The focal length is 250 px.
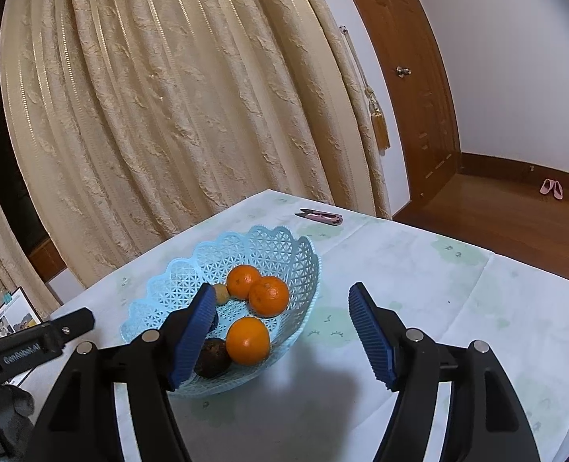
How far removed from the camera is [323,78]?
28.74 inches

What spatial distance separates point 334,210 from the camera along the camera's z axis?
1.250 ft

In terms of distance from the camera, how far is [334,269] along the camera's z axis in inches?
10.44

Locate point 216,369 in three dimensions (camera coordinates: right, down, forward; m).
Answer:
(-0.056, 0.115, 0.175)

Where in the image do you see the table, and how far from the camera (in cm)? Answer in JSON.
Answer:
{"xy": [442, 283], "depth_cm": 18.7}

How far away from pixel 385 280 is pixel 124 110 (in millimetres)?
781

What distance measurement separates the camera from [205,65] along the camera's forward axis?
622 millimetres

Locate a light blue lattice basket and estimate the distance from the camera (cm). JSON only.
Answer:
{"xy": [283, 243], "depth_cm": 26.7}

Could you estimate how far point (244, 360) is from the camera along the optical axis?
17.2 centimetres

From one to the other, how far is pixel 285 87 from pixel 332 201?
0.46m

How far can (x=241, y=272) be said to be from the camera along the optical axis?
257 millimetres

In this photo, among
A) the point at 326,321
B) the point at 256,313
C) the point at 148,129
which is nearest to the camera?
the point at 326,321

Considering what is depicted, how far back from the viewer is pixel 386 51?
3.444 ft

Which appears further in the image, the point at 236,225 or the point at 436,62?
the point at 436,62

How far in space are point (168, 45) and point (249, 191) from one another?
1.927ft

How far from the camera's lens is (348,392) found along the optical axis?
0.462ft

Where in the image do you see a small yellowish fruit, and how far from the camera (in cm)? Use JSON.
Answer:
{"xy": [221, 294], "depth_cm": 26.3}

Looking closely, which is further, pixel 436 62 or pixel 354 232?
pixel 436 62

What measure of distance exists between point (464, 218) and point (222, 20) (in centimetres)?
169.7

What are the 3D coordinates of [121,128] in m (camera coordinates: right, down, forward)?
(-0.414, -0.258, 0.479)
